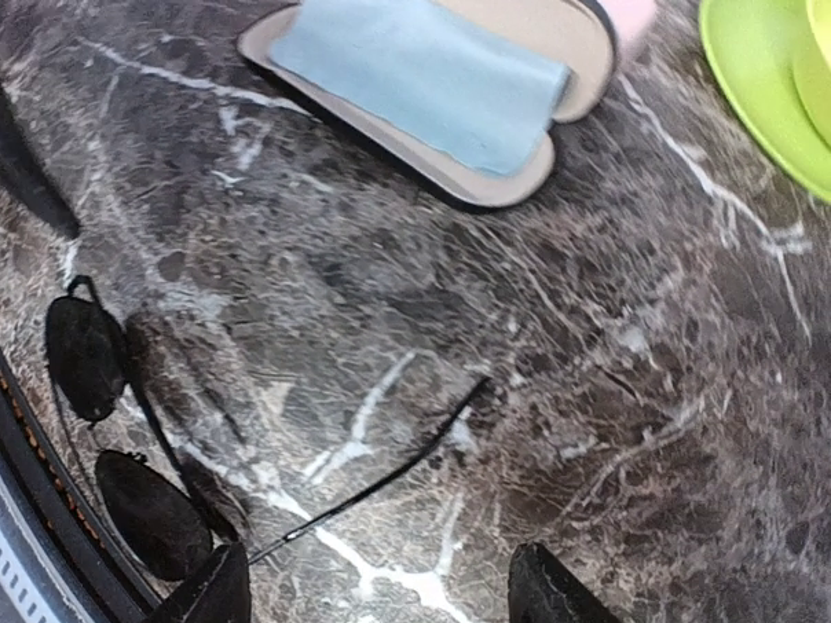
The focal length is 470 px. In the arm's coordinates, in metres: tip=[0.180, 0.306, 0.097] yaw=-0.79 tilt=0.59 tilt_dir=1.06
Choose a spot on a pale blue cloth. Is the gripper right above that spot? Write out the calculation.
Pale blue cloth: at (456, 85)
Going straight down, the gripper lands at: (421, 487)
Offset right in the image ≈ 0.020 m
Offset up in the image ≈ 0.166 m
Image right, in the arm's axes = (cos(yaw), sin(yaw)) = (cos(-0.79), sin(-0.79)) = (0.704, -0.710)
Image up, in the arm's axes = (-sin(yaw), cos(yaw)) = (0.710, 0.704)
Move = offset right × image right + offset up × image up = 0.020 × (0.704, -0.710) + 0.166 × (0.710, 0.704) = (0.132, 0.103) m
Goal = tip + move = (0.180, 0.306) + (0.132, 0.103) = (0.312, 0.409) m
Distance to move = √(0.132² + 0.103²) = 0.167 m
Lined up (within 0.02 m)? 0.167 ≥ 0.02, so no
